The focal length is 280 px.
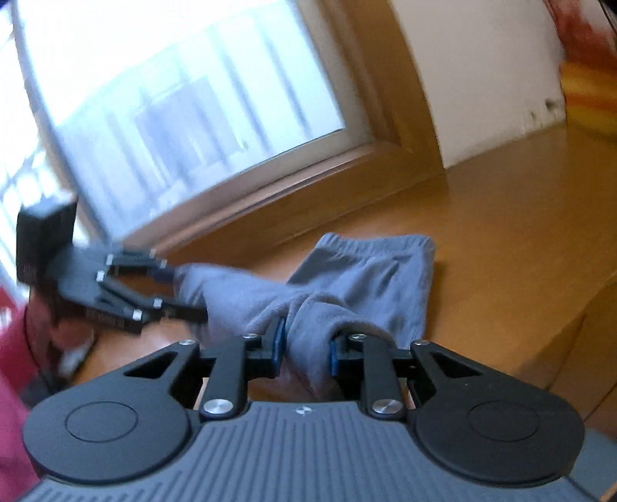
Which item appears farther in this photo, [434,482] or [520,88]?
[520,88]

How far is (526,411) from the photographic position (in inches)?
1.75

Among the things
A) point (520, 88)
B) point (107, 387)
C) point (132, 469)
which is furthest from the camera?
point (520, 88)

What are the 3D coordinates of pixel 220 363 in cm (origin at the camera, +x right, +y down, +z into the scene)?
(-2.4, 3.0, 7.8)

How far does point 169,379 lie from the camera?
0.064 meters

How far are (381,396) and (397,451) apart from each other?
0.018 meters

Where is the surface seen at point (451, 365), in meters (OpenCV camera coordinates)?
(0.045, 0.032, 0.075)

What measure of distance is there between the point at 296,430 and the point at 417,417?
0.026 metres

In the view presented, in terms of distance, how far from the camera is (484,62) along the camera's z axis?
1.641 feet

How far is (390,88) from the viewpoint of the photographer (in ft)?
1.695

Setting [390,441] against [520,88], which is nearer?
[390,441]

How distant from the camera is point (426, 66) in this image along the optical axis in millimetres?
502

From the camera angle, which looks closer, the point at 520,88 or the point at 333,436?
the point at 333,436

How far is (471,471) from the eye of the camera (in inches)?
1.33

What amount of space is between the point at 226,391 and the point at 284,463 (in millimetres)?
27

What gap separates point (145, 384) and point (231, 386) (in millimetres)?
23

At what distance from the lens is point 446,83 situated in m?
0.527

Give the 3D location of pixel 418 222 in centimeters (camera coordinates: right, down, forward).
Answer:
(22.6, -7.3, 53.1)

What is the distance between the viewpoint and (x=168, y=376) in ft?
0.216

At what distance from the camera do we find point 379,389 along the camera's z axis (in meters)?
0.064

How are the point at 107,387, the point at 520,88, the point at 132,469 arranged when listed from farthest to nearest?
the point at 520,88
the point at 107,387
the point at 132,469

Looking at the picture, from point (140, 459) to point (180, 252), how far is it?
62.0 cm

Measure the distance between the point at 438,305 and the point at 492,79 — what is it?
0.652 metres
